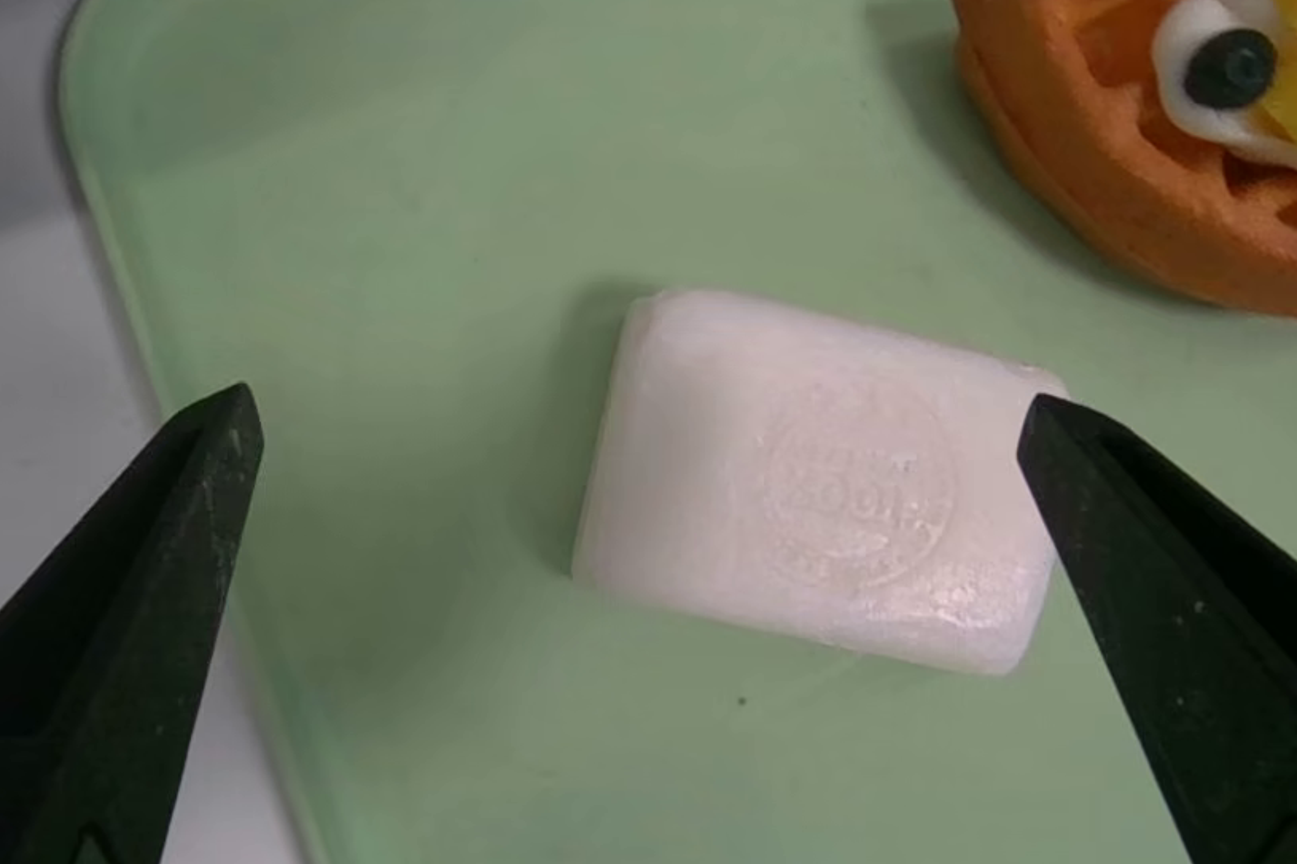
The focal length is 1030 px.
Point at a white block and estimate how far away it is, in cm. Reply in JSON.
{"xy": [810, 505], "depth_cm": 18.7}
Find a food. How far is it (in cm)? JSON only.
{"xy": [1207, 190], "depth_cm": 18.2}
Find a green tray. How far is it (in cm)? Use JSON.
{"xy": [471, 102], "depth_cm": 21.2}
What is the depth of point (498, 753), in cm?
20.8
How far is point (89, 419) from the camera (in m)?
0.207
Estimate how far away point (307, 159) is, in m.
0.209
